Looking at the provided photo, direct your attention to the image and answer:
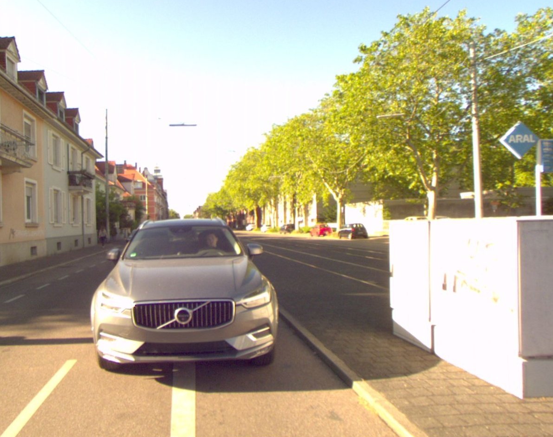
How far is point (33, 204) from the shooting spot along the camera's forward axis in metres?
18.7

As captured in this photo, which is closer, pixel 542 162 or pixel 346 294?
pixel 346 294

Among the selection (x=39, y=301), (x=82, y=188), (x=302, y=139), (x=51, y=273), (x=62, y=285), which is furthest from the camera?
(x=302, y=139)

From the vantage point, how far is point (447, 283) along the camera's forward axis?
14.9 feet

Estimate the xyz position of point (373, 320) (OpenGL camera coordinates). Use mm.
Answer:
(1388, -1586, -7057)

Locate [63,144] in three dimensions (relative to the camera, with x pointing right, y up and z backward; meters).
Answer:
(-12.83, 4.49, -23.33)

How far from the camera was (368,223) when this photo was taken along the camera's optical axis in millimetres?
50918

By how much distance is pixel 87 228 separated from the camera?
95.8 ft

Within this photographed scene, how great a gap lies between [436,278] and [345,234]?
39359 millimetres

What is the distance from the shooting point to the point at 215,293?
4.07 m

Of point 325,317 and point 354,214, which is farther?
point 354,214

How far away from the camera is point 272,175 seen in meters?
72.1

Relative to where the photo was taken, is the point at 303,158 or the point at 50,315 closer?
the point at 50,315

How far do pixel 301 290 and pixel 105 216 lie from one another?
30.3m

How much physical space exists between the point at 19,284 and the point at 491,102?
1183 inches

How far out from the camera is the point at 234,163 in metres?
79.9

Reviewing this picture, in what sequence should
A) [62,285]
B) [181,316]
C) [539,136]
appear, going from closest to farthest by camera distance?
[181,316], [62,285], [539,136]

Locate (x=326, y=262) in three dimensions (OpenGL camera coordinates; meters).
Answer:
(1.64, -1.66, -16.63)

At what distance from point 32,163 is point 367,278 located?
15757 millimetres

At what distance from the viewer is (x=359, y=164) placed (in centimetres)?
4316

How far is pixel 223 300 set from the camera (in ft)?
13.1

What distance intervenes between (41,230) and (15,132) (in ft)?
17.2

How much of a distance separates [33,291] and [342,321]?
823 cm
